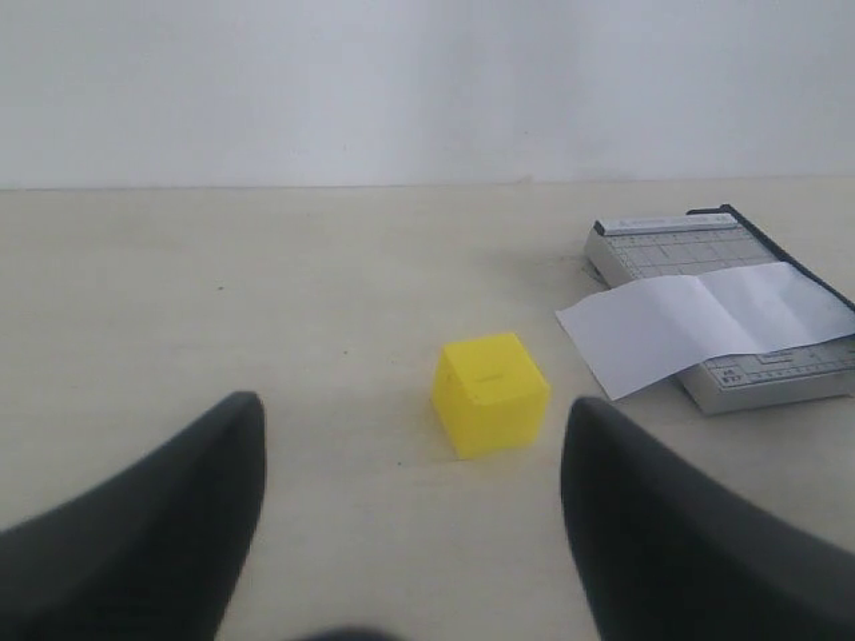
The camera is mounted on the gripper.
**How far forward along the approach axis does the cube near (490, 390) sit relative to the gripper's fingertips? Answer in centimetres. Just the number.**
28.8

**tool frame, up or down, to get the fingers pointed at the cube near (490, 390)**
down

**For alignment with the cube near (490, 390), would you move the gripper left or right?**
right

